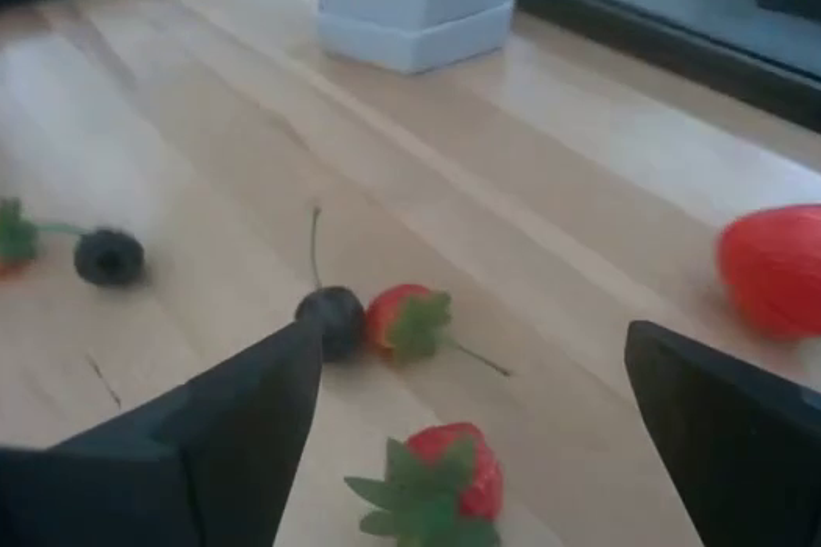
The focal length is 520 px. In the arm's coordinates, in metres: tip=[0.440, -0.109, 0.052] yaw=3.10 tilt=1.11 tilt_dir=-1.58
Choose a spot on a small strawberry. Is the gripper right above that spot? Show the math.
Small strawberry: at (437, 497)
Going straight down, the gripper lands at: (482, 427)
Offset right in the image ≈ -0.012 m
Offset up in the image ≈ -0.018 m
Image right, in the arm's axes = (cos(yaw), sin(yaw)) = (cos(3.10), sin(3.10)) = (-0.999, 0.042)
Image up, in the arm's axes = (-sin(yaw), cos(yaw)) = (-0.042, -0.999)
Move = offset right · image right + offset up · image up = -0.012 · (-0.999, 0.042) + (-0.018) · (-0.042, -0.999) = (0.013, 0.017) m
Target = tip + move = (0.440, -0.109) + (0.013, 0.017) = (0.453, -0.092) m
Length of the move = √(0.013² + 0.017²) = 0.021 m
Lined up (within 0.02 m)? 0.021 ≥ 0.02, so no
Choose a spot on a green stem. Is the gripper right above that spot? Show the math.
Green stem: at (446, 338)
Going straight down, the gripper lands at: (482, 427)
Offset right in the image ≈ -0.010 m
Offset up in the image ≈ 0.045 m
Image right, in the arm's axes = (cos(yaw), sin(yaw)) = (cos(3.10), sin(3.10)) = (-0.999, 0.042)
Image up, in the arm's axes = (-sin(yaw), cos(yaw)) = (-0.042, -0.999)
Move = offset right · image right + offset up · image up = -0.010 · (-0.999, 0.042) + 0.045 · (-0.042, -0.999) = (0.008, -0.045) m
Target = tip + move = (0.440, -0.109) + (0.008, -0.045) = (0.448, -0.154) m
Length of the move = √(0.008² + (-0.045)²) = 0.046 m
Lined up (within 0.02 m)? 0.046 ≥ 0.02, so no
